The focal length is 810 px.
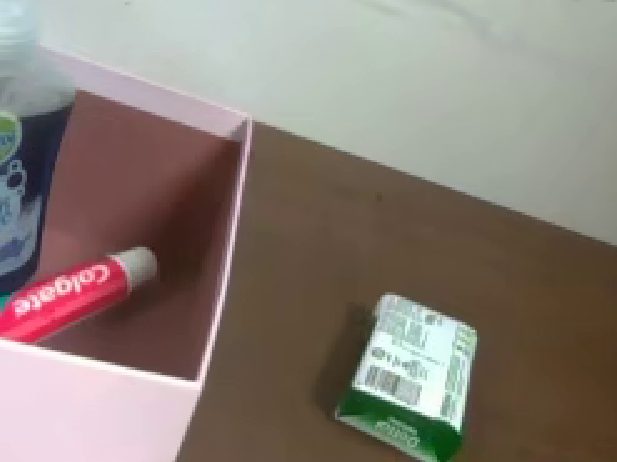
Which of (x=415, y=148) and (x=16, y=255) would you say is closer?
(x=16, y=255)

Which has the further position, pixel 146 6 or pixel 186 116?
pixel 146 6

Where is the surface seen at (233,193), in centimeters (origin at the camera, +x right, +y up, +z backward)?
(-2.8, 1.5, -32.9)

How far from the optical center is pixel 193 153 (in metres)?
0.391

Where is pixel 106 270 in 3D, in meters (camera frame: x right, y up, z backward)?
(-0.086, -0.018, -0.370)

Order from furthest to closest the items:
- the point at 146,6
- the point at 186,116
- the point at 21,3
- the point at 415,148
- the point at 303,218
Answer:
the point at 415,148 > the point at 146,6 > the point at 303,218 > the point at 186,116 > the point at 21,3

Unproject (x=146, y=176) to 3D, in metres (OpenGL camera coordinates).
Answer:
(-0.074, 0.026, -0.398)

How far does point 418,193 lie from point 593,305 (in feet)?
0.510

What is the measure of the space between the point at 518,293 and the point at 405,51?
19.5 centimetres

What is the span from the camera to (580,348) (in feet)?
1.646

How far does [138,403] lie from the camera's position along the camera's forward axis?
22.4 cm

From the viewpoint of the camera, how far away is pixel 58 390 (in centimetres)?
22.2

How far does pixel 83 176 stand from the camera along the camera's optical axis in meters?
0.399

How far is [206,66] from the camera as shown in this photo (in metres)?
0.604

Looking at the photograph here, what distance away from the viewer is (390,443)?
1.195ft

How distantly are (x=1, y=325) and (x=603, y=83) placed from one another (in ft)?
1.511

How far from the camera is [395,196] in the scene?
59.8 cm

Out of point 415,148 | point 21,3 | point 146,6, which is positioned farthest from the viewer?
point 415,148

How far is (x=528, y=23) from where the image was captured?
578 millimetres

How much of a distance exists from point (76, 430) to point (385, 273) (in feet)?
0.962

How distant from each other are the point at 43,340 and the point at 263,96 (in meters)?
0.306

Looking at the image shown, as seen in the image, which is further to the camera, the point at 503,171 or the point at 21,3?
the point at 503,171

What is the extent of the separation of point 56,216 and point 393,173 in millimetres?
292
